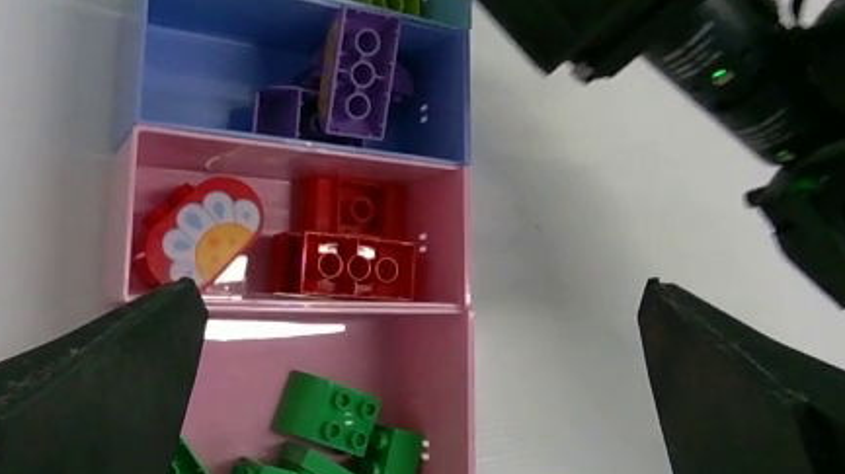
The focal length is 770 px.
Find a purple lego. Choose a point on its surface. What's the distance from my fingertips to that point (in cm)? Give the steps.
Where the fingertips would meet: at (417, 297), depth ~ 14.9 cm
Purple lego: at (360, 55), depth ~ 38.4 cm
Ahead = object depth - fingertip depth = 38.4 - 14.9 = 23.5 cm
Right of the fingertips ~ -4.0 cm
Down from the fingertips ~ -9.2 cm
Distance = sqrt(ahead**2 + right**2 + down**2) = sqrt(23.5**2 + (-4.0)**2 + (-9.2)**2) = 25.6 cm
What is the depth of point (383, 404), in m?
0.428
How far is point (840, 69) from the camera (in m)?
0.323
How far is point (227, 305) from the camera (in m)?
0.327
